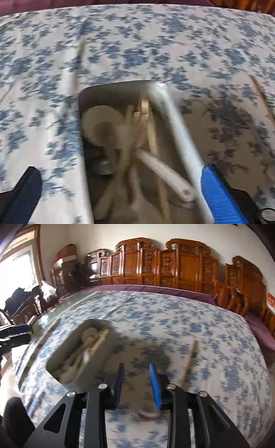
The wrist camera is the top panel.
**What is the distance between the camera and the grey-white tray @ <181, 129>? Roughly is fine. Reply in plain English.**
I'd estimate 11 in.

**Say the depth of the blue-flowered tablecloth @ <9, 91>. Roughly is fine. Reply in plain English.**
I'd say 14 in.

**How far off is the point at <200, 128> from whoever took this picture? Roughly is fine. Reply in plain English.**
13 in, roughly.

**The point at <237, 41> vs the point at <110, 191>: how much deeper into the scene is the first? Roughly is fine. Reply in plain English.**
Around 11 in, I think.

